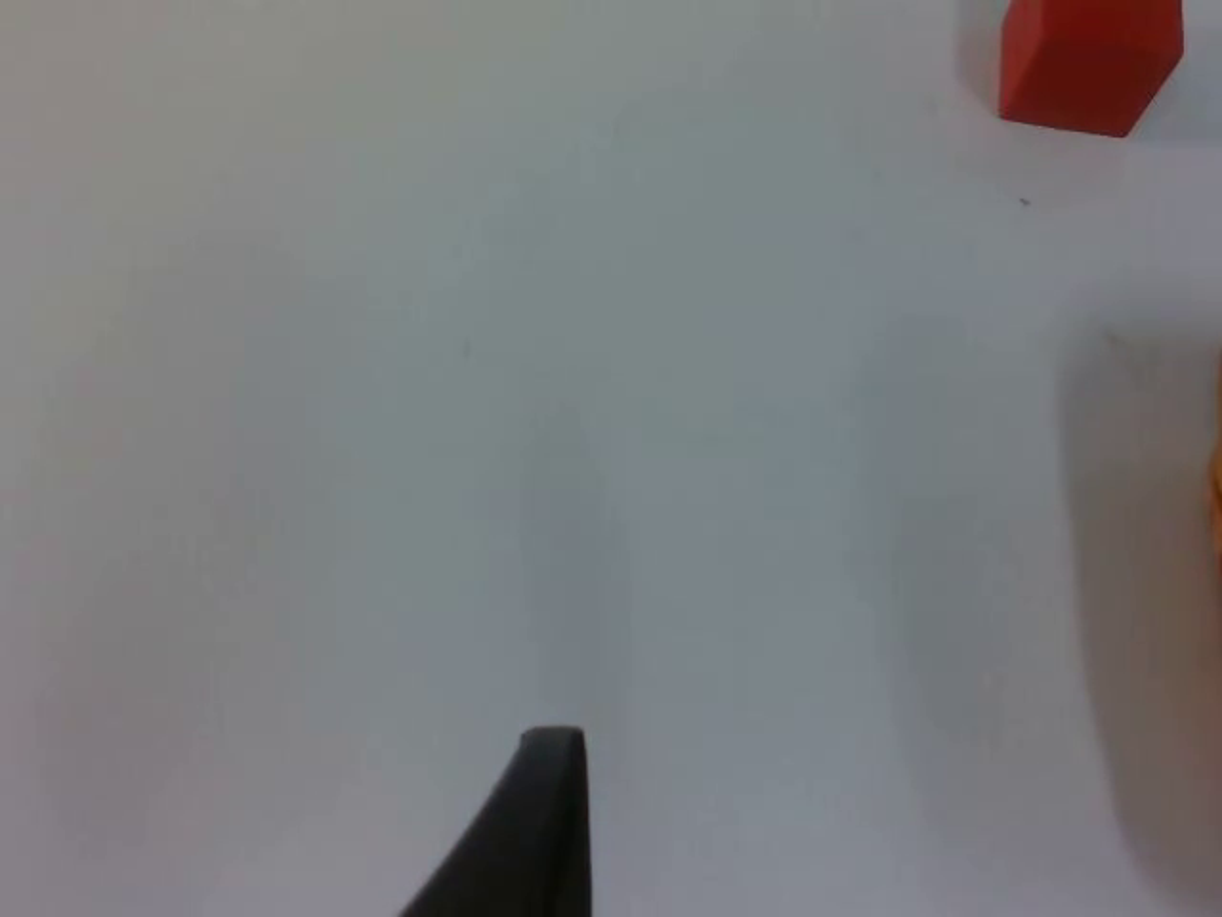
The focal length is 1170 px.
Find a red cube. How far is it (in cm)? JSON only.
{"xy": [1083, 62], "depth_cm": 41.7}
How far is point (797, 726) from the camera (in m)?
0.368
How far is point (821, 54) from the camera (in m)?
0.461
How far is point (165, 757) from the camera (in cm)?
36.0
